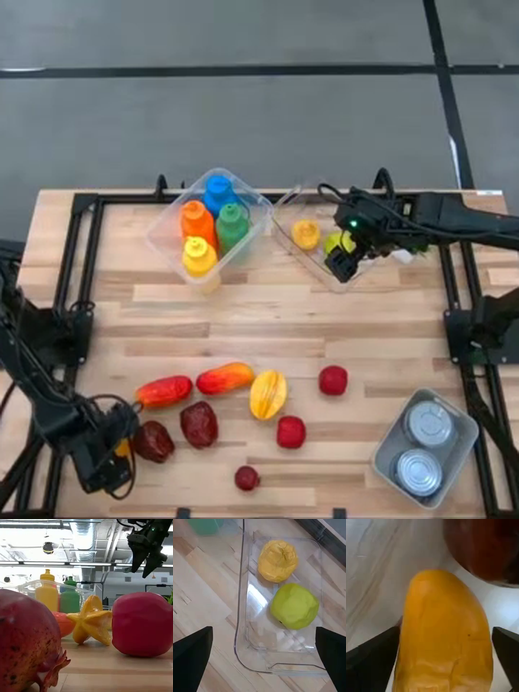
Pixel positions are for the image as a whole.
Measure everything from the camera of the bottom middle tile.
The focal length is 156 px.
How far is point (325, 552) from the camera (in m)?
0.32
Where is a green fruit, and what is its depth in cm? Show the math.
Pixel: (294, 606)
Edges: (277, 591), (312, 621)
Span in the image = sqrt((312 - 277)^2 + (621 - 591)^2) = 46 px
Physical span ≈ 7.1 cm
Depth = focal length * physical span / span in the image = 156 * 7.1 / 46 = 24.1 cm
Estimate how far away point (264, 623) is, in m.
0.30
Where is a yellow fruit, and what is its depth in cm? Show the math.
Pixel: (277, 560)
Edges: (268, 580), (287, 542)
Span in the image = sqrt((287 - 268)^2 + (580 - 542)^2) = 42 px
Physical span ≈ 7.0 cm
Depth = focal length * physical span / span in the image = 156 * 7.0 / 42 = 26.0 cm
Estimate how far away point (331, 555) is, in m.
0.32
